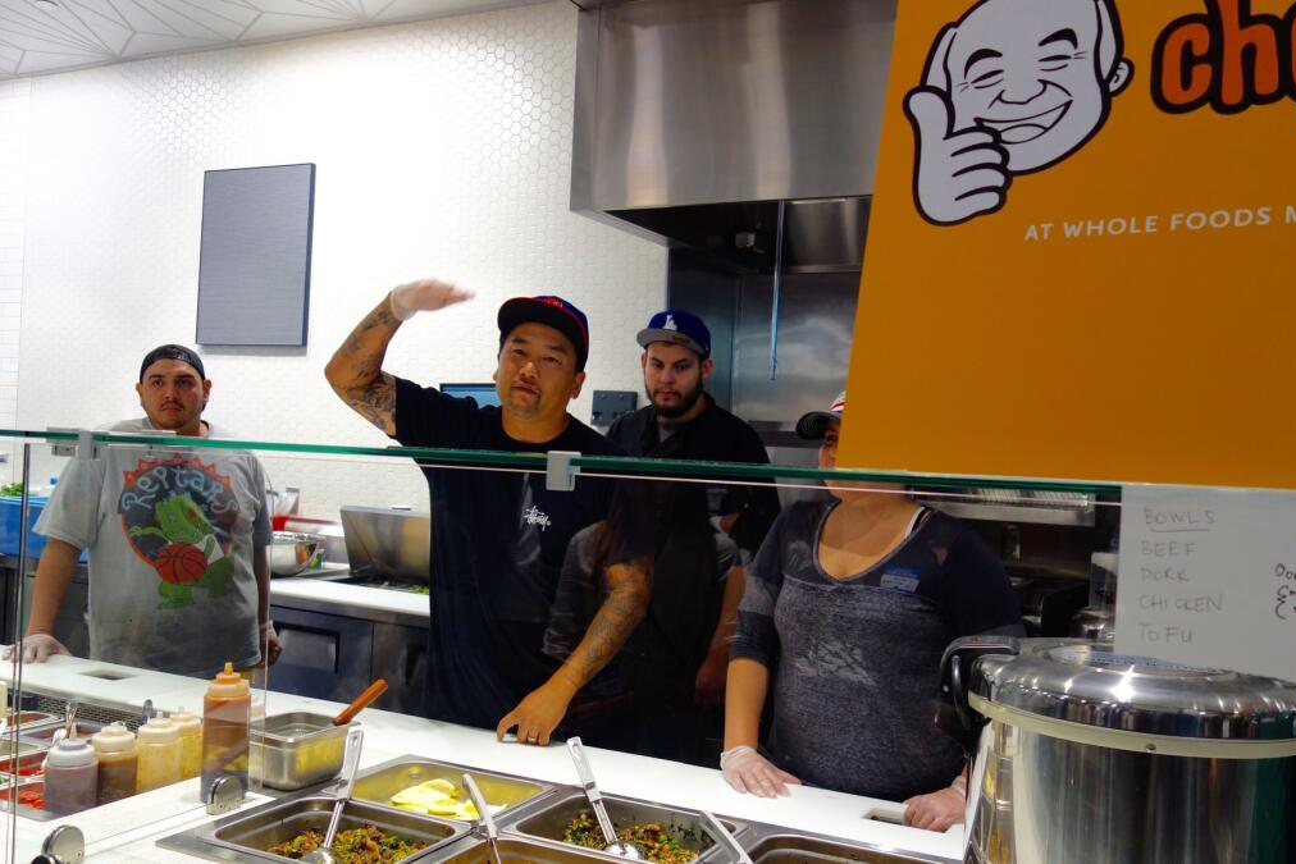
1. Is the breadth of the clear condiment bottle seen at column 226, row 728 smaller than 0.1 meters? (Y/N)
Y
2. How far from the camera would you say the clear condiment bottle seen at column 226, row 728 is? Answer in m. Round it.
approx. 1.9 meters
3. Give the true size of the clear condiment bottle seen at column 226, row 728 along its longest axis. Answer in m. Round it.
approx. 0.2 meters
4. Any idea how far the serving spoon seen at column 340, row 796 is from the food tray seen at column 624, row 818? Answer in m. Round it.
approx. 0.4 meters
